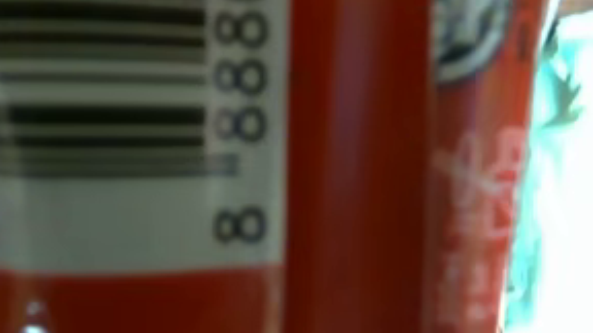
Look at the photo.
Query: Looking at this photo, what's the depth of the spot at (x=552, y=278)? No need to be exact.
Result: 26 cm.
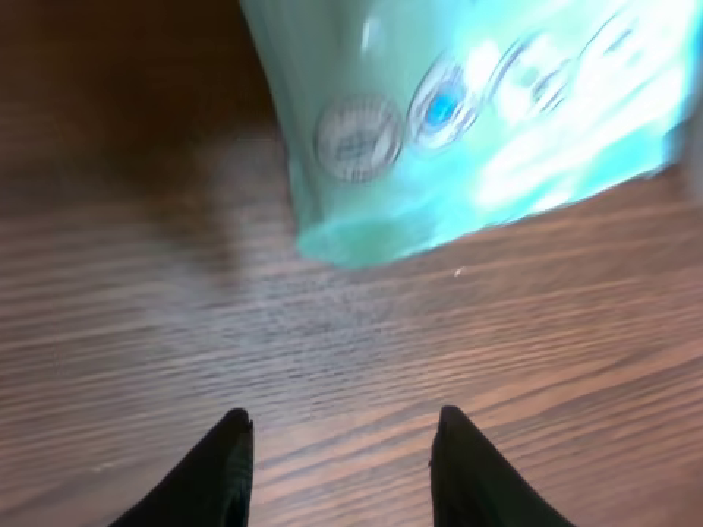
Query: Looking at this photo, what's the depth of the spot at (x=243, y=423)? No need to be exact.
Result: 9 cm.
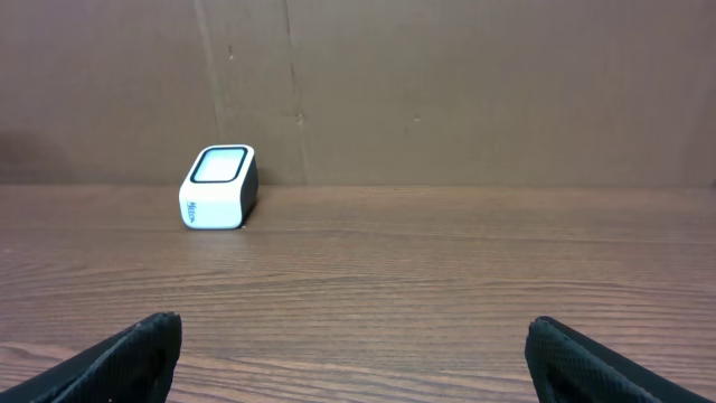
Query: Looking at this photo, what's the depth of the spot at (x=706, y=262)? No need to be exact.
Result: 40 cm.
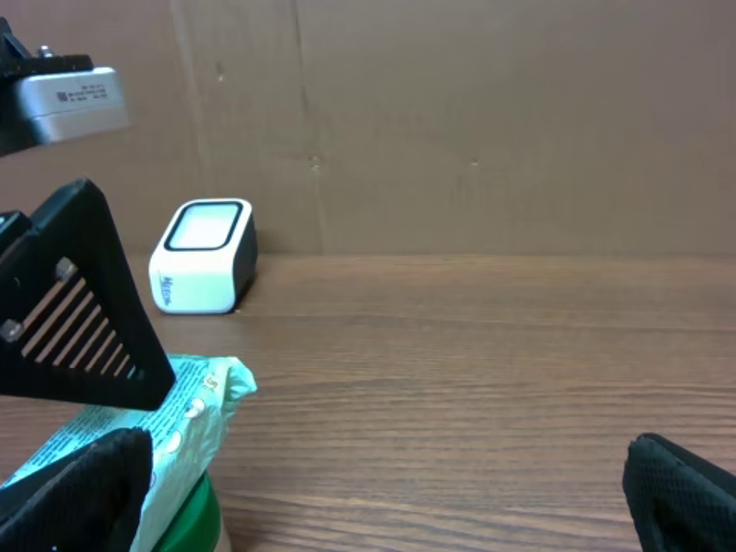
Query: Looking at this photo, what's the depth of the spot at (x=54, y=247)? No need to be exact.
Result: 14 cm.
